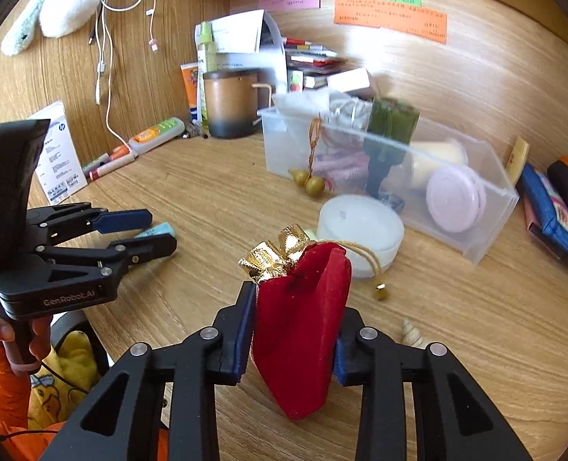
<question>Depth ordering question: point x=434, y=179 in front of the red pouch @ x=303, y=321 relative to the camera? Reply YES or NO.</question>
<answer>NO</answer>
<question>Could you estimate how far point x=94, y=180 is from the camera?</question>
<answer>0.282 metres</answer>
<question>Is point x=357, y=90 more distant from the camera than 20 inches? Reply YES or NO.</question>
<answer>NO</answer>
